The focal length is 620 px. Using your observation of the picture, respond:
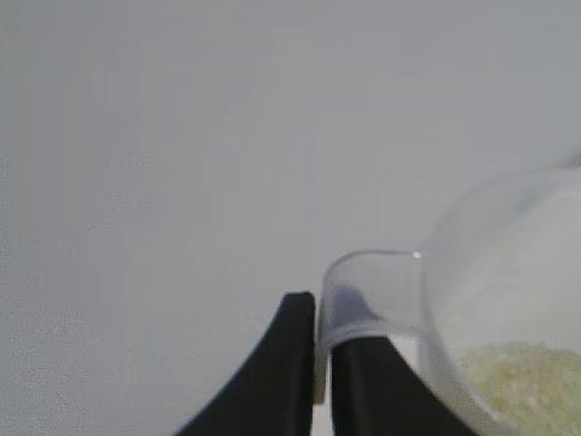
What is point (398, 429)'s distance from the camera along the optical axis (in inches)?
2.96

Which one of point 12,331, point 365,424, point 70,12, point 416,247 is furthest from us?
point 416,247

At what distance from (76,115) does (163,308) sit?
0.402 feet

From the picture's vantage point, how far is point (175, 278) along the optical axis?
363 mm

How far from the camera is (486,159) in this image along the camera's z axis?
0.452 meters

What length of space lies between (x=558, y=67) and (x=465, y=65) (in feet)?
0.294

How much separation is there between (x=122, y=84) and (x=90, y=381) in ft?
0.560

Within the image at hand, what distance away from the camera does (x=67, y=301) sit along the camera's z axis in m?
0.346

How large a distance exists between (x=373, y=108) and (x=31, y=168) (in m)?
0.208

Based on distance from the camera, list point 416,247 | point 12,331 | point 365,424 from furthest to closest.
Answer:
point 416,247
point 12,331
point 365,424

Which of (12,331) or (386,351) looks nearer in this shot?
(386,351)

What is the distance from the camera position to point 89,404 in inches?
13.80

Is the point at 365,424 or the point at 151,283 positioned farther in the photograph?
the point at 151,283

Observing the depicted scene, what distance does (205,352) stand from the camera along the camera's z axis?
37.8 cm

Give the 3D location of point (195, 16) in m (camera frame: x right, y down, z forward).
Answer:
(-0.060, -0.128, 0.392)

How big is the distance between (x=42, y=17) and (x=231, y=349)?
0.765 feet

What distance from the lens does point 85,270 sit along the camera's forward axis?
0.350m

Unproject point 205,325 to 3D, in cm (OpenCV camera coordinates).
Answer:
(-5.0, 6.3, 37.3)

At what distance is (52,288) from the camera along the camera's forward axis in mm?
344

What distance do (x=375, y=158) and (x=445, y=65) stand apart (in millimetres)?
86

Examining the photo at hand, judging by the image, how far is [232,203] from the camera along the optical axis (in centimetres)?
37.5

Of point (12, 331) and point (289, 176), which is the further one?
point (289, 176)

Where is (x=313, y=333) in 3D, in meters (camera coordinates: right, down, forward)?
(0.004, 0.019, 0.104)
